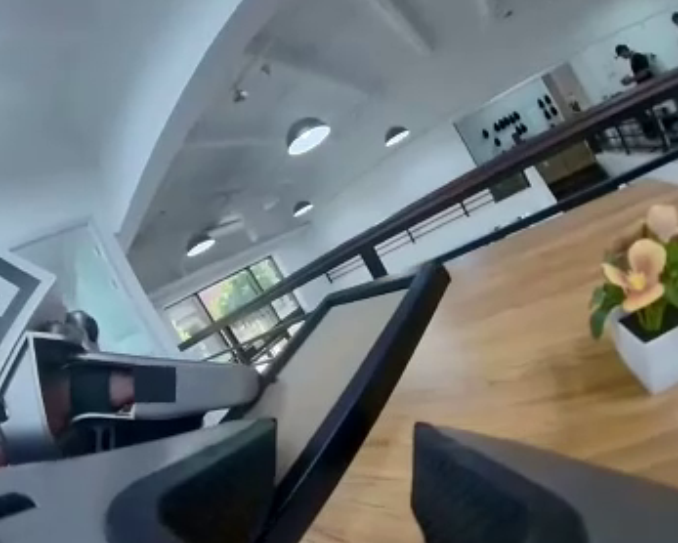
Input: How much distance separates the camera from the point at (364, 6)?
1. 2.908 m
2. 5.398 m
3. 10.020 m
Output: 1
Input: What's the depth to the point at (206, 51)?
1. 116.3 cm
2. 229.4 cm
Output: 1
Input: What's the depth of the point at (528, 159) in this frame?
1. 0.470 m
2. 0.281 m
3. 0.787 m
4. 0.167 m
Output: 3
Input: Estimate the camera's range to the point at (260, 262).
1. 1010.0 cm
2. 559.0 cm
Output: 2
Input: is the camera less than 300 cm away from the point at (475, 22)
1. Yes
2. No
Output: 2
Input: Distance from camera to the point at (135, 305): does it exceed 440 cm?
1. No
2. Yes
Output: 1
